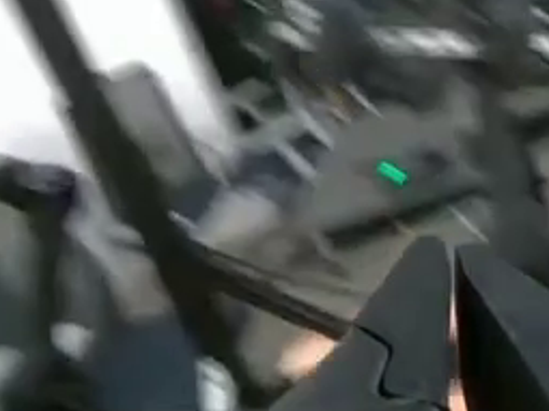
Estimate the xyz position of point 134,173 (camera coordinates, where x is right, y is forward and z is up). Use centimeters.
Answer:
(-13.9, 75.0, 3.5)

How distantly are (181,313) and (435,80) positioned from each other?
467 mm

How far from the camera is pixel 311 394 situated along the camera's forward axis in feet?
0.206

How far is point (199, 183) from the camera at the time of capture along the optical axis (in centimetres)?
341.6

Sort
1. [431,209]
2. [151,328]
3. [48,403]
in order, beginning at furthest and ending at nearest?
[151,328], [431,209], [48,403]

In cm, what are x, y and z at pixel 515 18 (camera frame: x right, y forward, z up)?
(14.7, 39.9, 11.4)

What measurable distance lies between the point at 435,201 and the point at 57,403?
0.612m

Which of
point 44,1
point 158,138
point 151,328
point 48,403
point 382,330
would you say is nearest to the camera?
point 382,330

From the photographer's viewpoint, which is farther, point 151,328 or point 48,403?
point 151,328

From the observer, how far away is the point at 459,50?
1.339ft

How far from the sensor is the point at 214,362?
0.829 meters

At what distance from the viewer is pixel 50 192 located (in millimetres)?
947

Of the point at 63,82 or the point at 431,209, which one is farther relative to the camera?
the point at 431,209

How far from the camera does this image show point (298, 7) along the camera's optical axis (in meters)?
0.436

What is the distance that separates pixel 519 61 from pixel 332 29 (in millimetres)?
116

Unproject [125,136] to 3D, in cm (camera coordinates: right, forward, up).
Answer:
(-14.6, 74.0, 7.2)

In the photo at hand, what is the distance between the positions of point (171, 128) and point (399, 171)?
2.281 meters

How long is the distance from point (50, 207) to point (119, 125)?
258 millimetres

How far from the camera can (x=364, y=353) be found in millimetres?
69

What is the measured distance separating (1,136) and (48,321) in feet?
7.416

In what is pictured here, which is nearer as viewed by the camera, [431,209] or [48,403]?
[48,403]

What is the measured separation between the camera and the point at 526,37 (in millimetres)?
398

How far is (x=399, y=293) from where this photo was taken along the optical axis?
0.274ft
